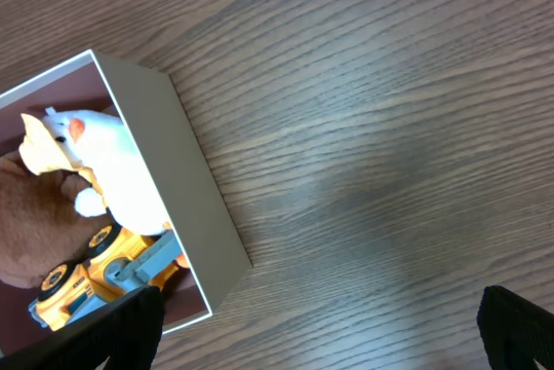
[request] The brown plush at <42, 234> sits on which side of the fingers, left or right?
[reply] left
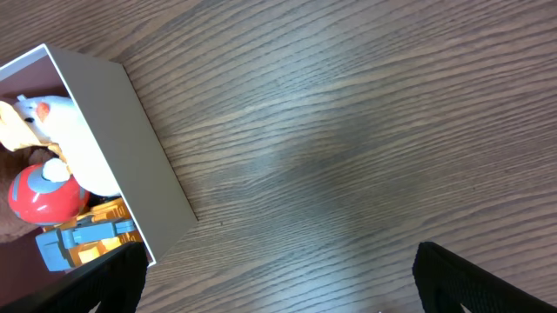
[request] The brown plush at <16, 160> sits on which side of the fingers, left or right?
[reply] left
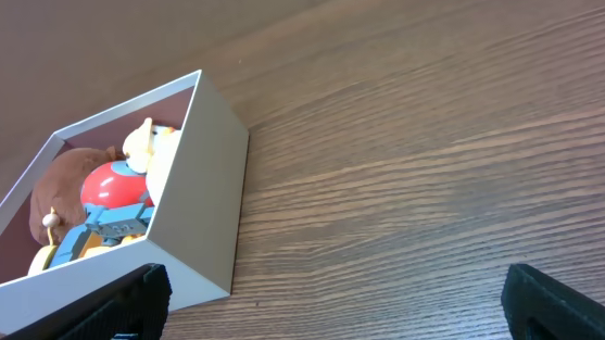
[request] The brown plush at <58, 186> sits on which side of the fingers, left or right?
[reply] left
